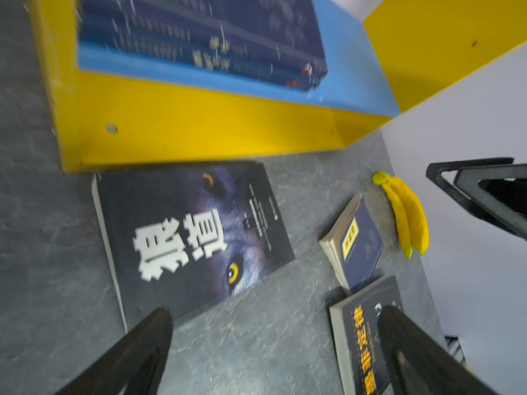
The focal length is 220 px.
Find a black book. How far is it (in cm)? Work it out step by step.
Position in the image: (195, 237)
Opposite edges: (107, 256), (280, 214)
Size in pixels = √((280 - 107)² + (256 - 214)²) = 178 px
Physical size ≈ 20.8 cm
Depth = focal length · physical size / size in pixels = 220 · 20.8 / 178 = 25.7 cm
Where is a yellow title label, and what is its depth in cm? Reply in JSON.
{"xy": [353, 231], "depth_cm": 43.5}
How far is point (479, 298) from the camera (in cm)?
58.9
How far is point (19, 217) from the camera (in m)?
0.178
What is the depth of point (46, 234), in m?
0.184
